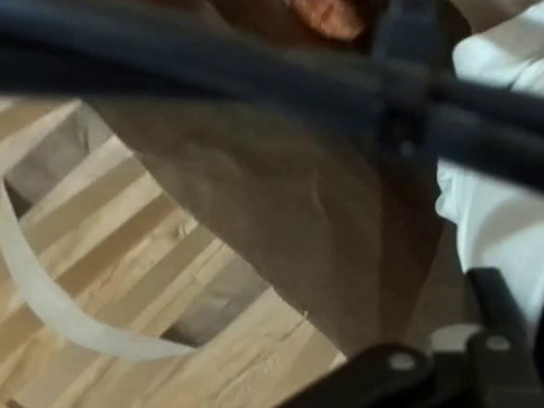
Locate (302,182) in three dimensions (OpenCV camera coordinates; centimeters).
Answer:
(1.5, -1.0, 33.7)

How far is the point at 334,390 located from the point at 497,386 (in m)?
0.03

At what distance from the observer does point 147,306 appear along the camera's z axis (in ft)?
2.08

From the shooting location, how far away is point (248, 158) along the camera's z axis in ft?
1.08

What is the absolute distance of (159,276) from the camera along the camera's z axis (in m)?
0.65

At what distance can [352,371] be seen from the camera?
116 mm

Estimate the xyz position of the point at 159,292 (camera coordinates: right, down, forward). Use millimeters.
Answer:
(-99, 81, 646)

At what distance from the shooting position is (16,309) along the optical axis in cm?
56.9

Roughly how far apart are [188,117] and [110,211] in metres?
0.35

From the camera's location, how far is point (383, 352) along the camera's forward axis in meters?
0.12

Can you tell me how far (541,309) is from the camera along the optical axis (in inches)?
5.59

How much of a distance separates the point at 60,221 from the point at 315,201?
0.35 meters

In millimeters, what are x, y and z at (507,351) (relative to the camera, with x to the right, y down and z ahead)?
(43, 27, 119)

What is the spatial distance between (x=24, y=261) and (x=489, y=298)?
22.8 cm

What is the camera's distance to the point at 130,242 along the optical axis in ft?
2.13

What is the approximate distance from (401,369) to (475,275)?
0.05m

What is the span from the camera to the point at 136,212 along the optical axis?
2.184 feet
